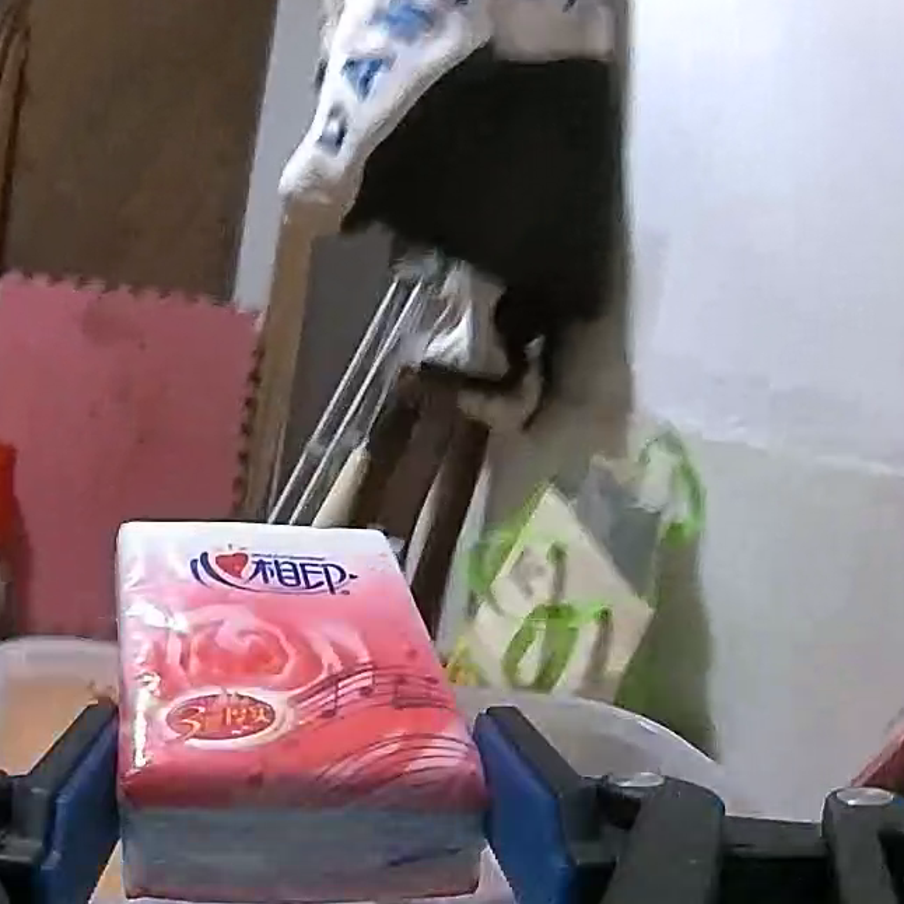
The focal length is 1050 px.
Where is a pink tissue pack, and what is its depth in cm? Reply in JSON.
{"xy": [293, 711], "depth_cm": 14.4}
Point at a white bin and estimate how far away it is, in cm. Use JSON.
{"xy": [20, 690], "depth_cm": 36.8}
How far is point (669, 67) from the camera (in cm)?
129.4
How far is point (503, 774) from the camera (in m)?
0.130
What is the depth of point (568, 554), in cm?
112.9
